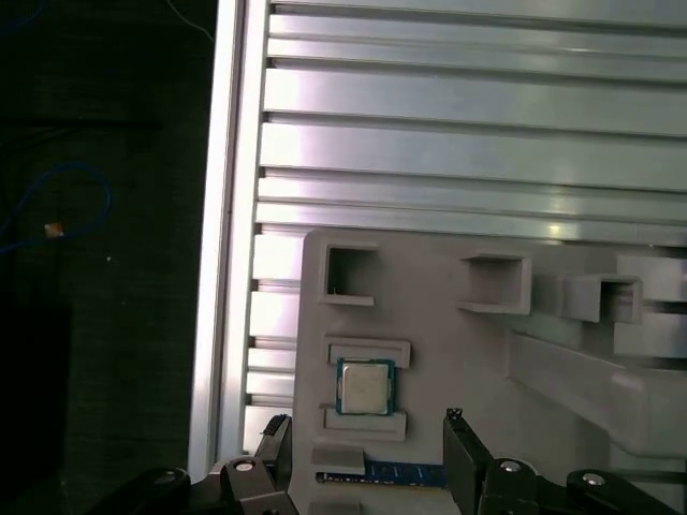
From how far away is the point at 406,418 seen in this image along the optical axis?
285mm

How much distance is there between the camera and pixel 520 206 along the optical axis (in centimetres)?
29.8

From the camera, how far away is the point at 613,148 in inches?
11.76

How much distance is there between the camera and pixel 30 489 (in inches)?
43.30

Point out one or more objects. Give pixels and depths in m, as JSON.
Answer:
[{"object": "cpu", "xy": [365, 386], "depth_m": 0.273}]

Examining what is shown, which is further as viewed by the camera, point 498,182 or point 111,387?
point 111,387

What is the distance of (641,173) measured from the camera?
0.979ft

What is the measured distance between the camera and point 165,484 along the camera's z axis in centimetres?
9.3

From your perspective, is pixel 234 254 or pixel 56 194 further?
pixel 56 194

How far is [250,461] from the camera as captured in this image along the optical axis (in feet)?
0.348

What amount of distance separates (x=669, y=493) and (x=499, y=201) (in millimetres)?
234

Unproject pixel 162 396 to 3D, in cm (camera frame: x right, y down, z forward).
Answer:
(-47.8, 35.4, 111.3)

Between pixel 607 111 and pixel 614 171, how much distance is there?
0.142ft

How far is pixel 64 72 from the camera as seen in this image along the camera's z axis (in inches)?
45.13

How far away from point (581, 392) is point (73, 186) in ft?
4.221

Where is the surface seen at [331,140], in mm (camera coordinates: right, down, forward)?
(-9, -86, 299)

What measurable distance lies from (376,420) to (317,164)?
7.00 inches
